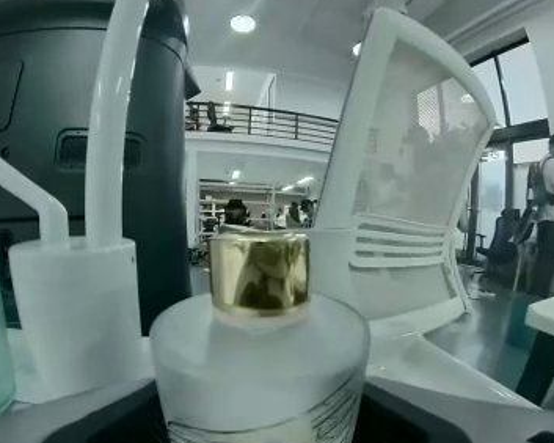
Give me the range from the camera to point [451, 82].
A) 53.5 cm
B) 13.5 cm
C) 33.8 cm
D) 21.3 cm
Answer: C
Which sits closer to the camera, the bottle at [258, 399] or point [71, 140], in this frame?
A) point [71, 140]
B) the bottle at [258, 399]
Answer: B
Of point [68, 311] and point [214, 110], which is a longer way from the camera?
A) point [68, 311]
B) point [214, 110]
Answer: B
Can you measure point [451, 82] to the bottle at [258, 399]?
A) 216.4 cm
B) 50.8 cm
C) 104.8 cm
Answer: B
